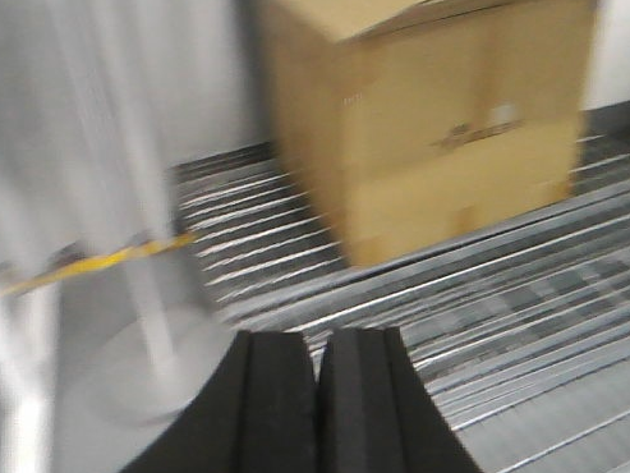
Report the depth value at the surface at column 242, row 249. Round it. 4 feet.
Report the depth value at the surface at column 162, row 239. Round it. 5 feet.
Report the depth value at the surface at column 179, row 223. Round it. 5 feet.
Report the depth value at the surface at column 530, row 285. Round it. 4 feet.
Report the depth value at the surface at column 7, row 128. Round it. 5 feet.
